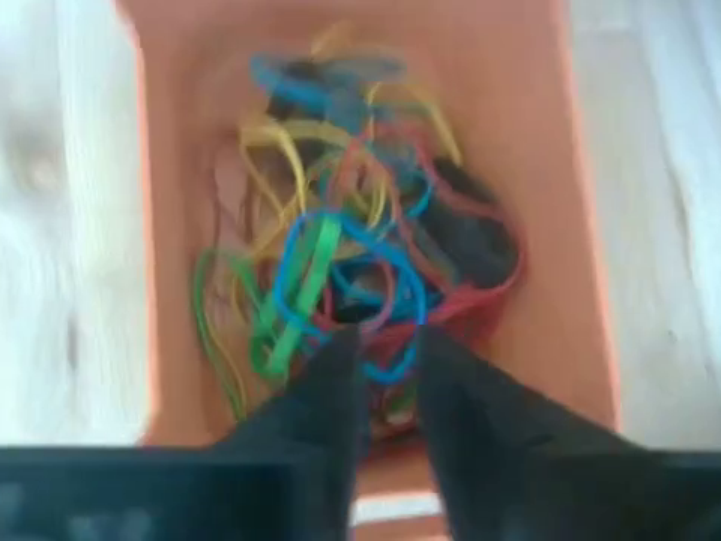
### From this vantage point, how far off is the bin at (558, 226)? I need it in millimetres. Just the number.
166

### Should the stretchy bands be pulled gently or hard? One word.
Gently

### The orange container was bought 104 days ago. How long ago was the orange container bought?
104 days ago

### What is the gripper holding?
The gripper doesn't appear to be holding anything.

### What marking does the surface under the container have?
Wood grain with darker knots

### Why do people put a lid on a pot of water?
A lid traps heat so the water boils faster.

